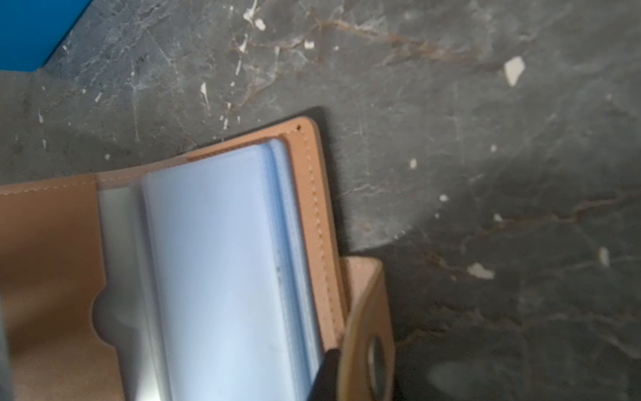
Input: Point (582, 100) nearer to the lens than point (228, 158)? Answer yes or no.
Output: yes
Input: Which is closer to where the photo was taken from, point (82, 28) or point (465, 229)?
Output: point (465, 229)
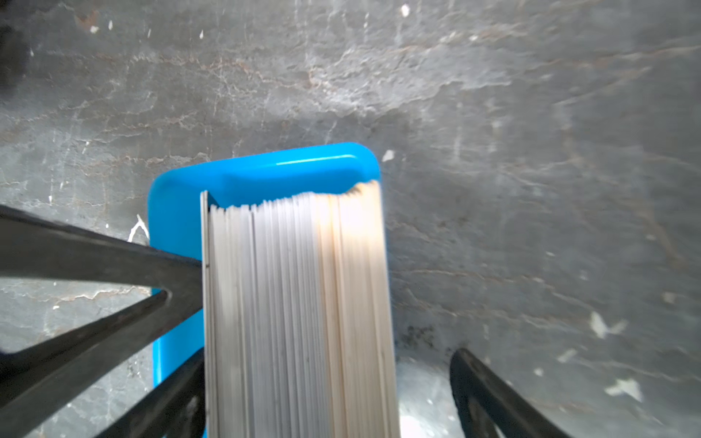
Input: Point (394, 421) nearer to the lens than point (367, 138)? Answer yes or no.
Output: yes
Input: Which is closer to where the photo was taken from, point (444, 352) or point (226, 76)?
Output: point (444, 352)
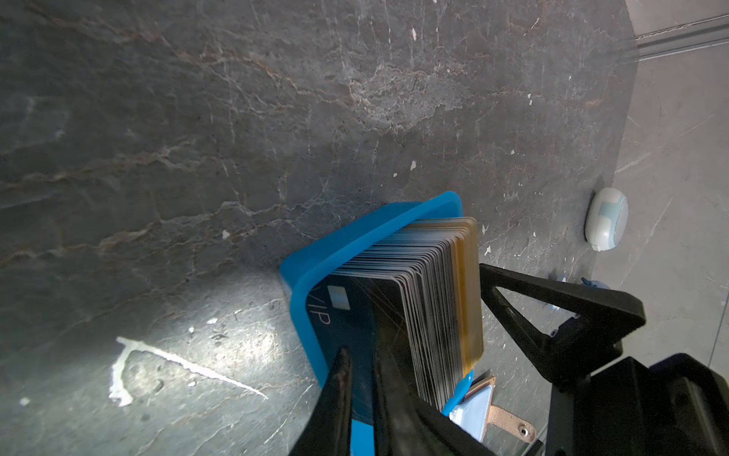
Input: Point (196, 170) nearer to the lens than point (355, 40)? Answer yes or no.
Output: yes
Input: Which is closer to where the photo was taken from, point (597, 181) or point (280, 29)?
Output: point (280, 29)
